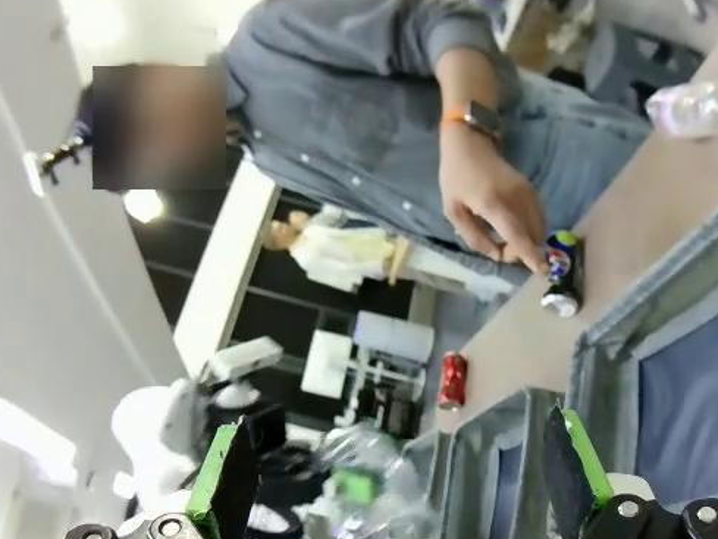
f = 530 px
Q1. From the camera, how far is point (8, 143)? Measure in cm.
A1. 193.8

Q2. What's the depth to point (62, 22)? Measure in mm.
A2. 2206

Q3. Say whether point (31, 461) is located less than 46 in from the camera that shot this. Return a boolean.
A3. False

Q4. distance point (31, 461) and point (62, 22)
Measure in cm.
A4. 231.0

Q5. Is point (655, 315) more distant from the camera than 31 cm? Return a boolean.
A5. True

